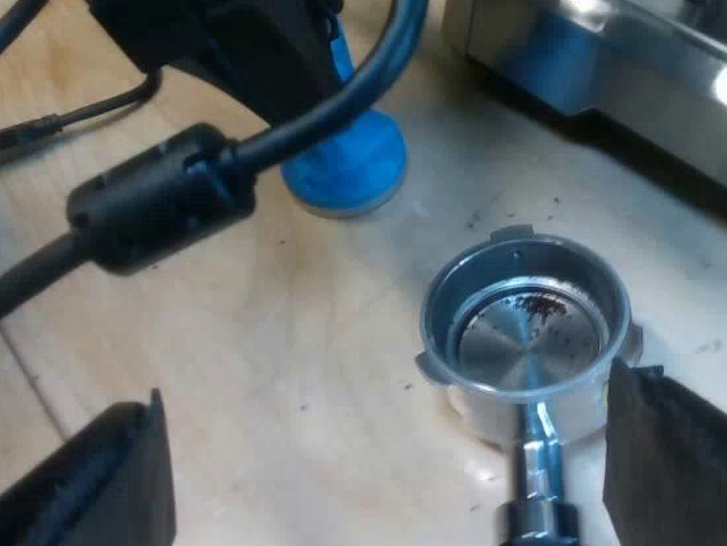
The z-distance from the camera to the table @ x=333, y=388 is 27.1 cm.
Relative to the holder @ x=526, y=329, pixel x=61, y=26 is further back by 16.9 cm.
Pixel x=61, y=26 and the holder @ x=526, y=329 are 30.5 cm apart.
When pixel x=99, y=469 and pixel x=638, y=283 are compared by camera distance, the farther is pixel x=638, y=283.
The image puts pixel x=7, y=474 at a depth of 27.5 cm.
Looking through the camera, pixel x=391, y=500 is about 24.5 cm away.
